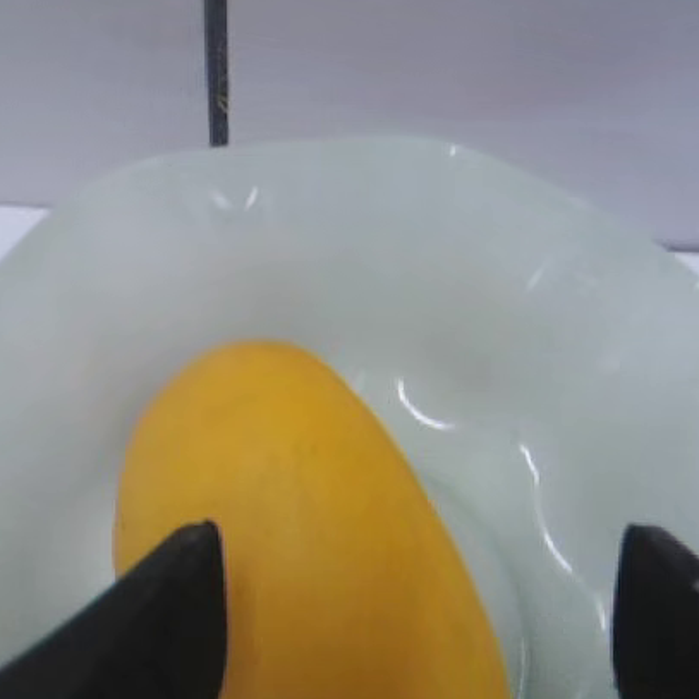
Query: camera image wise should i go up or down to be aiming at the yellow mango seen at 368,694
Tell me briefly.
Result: Down, as the camera sees it.
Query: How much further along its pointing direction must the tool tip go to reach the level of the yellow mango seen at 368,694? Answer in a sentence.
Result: It's 2 centimeters.
